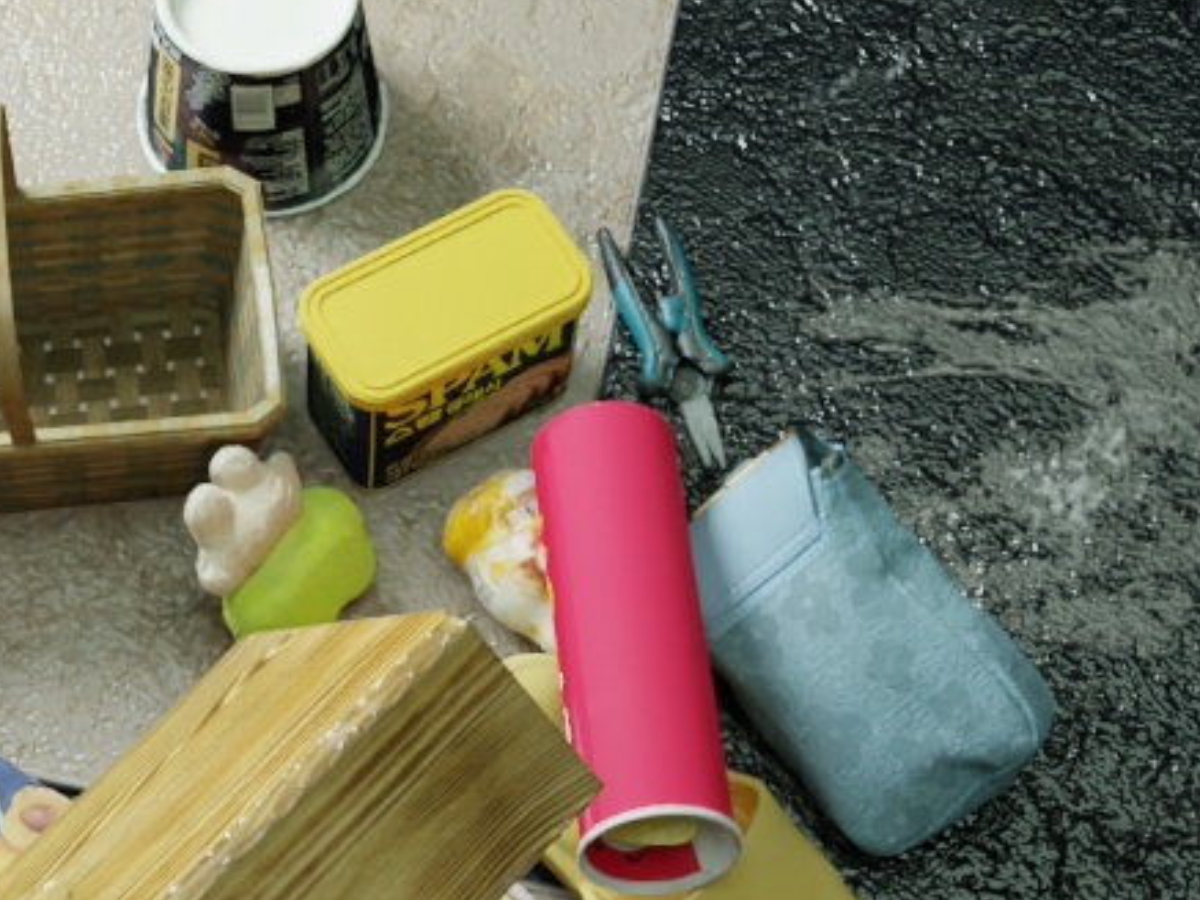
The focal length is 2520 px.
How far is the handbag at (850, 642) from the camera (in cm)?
117.5
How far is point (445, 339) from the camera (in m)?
1.206
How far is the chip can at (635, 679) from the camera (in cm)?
111.7
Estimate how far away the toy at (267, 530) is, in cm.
120.5
